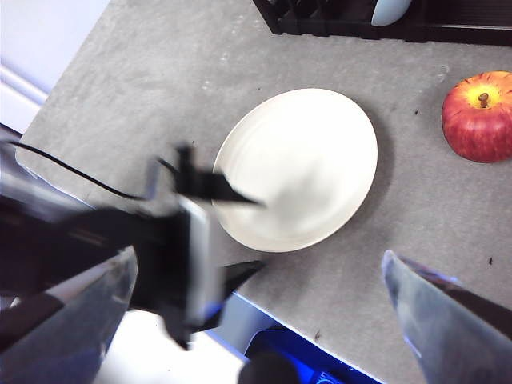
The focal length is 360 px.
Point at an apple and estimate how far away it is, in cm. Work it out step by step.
Pixel: (480, 117)
Endpoints: (476, 74), (476, 162)
Size in pixels = 162 - 74 = 88 px
True size ≈ 7.3 cm
Depth = focal length * true size / size in pixels = 360 * 7.3 / 88 = 29.9 cm
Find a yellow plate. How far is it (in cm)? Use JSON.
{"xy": [305, 161], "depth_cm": 42.6}
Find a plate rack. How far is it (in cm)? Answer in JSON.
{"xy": [344, 20], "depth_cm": 44.9}
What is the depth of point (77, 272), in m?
0.225
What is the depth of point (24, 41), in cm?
113.6
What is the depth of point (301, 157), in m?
0.431
